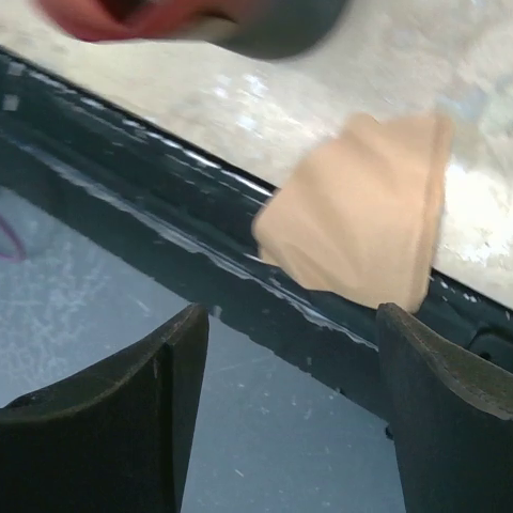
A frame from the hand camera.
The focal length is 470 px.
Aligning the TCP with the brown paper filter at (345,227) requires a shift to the right.
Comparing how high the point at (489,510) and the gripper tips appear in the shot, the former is lower.
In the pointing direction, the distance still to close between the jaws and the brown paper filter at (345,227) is 4.3in.
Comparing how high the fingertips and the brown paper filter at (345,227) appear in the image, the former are lower.
